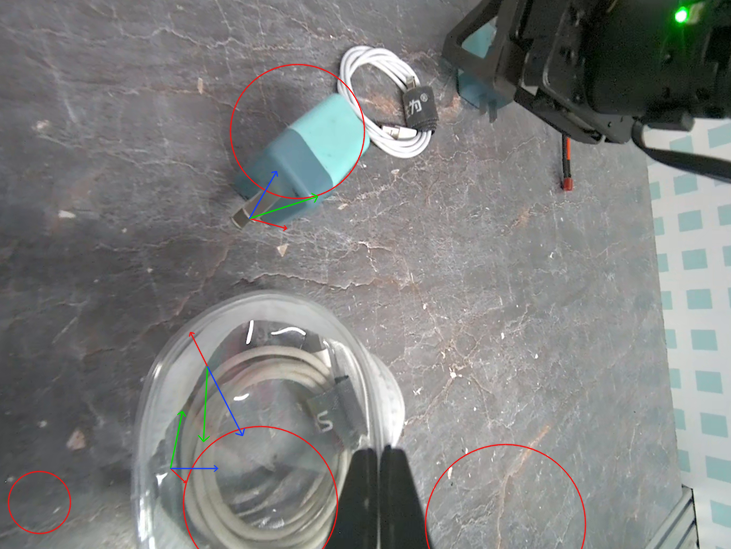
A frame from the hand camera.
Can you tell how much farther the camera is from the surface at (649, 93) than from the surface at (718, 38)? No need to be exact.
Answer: around 2 centimetres
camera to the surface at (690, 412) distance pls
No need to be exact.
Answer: around 56 centimetres
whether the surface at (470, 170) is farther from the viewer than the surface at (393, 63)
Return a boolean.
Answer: true
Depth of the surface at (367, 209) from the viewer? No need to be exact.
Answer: around 20 centimetres
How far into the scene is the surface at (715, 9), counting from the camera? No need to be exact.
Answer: around 13 centimetres
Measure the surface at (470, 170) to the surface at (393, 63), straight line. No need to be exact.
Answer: around 9 centimetres
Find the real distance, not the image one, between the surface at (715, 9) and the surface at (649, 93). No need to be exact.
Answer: around 3 centimetres
